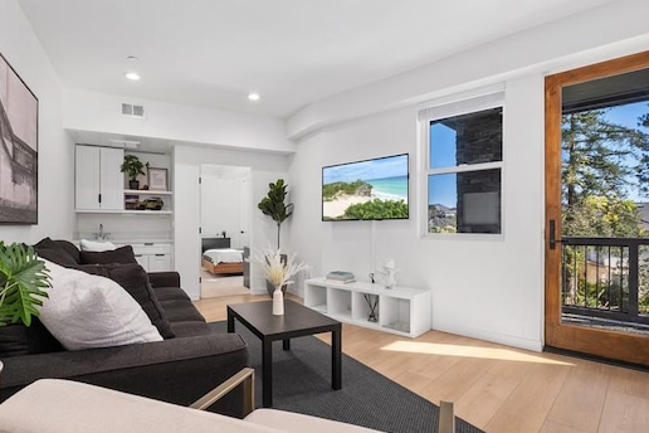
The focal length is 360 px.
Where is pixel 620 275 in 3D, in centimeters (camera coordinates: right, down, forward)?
(229, 45, 282)

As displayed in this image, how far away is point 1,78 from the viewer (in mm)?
2062

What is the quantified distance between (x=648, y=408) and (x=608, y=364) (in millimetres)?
693

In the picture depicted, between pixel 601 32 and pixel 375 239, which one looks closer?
pixel 601 32

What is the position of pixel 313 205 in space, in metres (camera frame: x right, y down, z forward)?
(-0.16, -0.15, 5.09)

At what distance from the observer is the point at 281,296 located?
2.60m

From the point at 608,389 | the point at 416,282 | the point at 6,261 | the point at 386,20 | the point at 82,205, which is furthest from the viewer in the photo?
the point at 82,205

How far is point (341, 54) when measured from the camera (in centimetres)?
340

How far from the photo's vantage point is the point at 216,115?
497cm

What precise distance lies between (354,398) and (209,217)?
7.10 metres

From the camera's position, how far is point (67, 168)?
419 cm

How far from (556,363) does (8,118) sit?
13.6ft

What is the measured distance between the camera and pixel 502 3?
2.62m

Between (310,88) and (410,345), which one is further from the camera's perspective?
(310,88)

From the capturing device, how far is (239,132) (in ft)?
16.9

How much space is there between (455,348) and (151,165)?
4881mm

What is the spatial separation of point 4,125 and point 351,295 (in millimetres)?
3362

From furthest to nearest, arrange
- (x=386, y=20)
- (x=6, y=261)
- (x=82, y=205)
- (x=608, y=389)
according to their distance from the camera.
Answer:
(x=82, y=205)
(x=386, y=20)
(x=608, y=389)
(x=6, y=261)

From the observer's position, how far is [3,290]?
0.99 meters

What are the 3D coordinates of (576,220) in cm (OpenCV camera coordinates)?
(206, 4, 298)

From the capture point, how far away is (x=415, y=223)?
3.88m

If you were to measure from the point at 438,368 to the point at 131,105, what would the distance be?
4437 mm

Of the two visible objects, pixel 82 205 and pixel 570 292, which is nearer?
pixel 570 292
